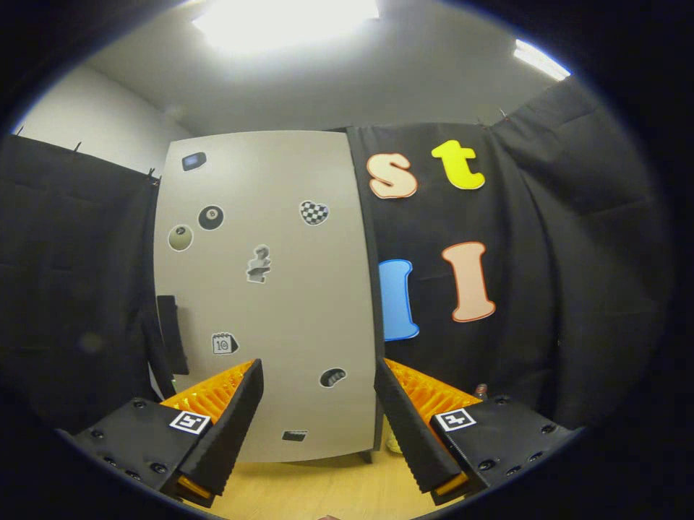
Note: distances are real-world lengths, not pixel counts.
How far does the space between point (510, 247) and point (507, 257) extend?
4.0 centimetres

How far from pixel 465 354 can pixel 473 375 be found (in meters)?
0.11

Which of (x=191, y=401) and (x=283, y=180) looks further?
(x=283, y=180)

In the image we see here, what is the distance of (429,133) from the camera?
77.9 centimetres

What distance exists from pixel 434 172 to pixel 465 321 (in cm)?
59.9

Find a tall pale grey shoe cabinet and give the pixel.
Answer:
(279, 302)

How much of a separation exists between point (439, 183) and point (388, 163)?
204 mm

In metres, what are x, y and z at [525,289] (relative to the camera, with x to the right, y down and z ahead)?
(0.609, 0.102, 0.630)

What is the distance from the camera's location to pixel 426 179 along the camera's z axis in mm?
771

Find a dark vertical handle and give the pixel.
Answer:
[172, 334]

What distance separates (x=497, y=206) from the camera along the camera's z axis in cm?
69.4

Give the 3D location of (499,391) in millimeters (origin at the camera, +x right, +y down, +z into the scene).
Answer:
(585, 539, 602)

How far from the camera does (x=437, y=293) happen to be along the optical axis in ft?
2.38

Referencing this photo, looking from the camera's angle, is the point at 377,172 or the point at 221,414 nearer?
the point at 221,414

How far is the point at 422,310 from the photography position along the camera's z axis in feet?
2.40

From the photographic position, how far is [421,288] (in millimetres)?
741

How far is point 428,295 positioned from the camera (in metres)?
0.73

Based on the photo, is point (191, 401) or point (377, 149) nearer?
point (191, 401)

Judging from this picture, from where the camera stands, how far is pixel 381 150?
2.727 feet
